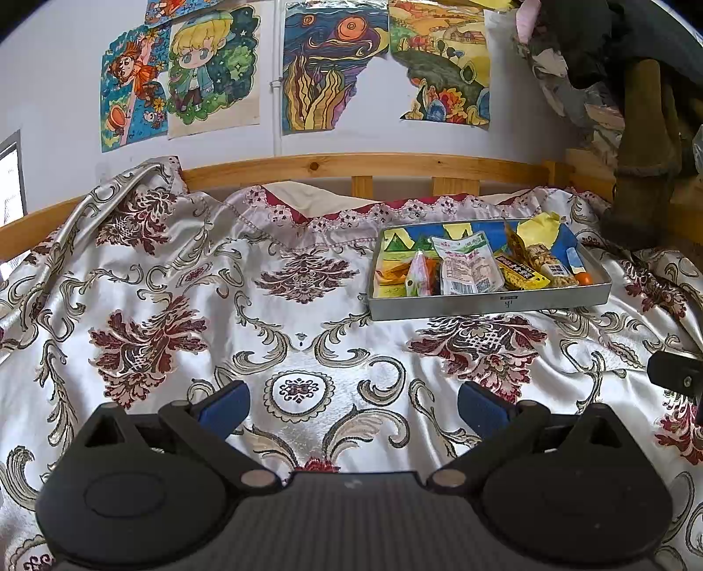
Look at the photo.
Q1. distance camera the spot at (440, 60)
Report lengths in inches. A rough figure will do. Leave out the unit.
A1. 24

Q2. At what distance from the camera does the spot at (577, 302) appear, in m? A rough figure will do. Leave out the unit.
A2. 0.37

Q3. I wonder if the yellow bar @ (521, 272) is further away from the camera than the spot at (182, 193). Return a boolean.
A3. false

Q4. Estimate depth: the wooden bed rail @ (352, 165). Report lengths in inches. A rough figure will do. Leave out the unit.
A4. 27

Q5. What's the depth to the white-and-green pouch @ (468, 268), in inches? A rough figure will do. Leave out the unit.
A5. 18

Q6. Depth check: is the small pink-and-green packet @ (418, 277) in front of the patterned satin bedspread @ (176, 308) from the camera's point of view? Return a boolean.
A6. false

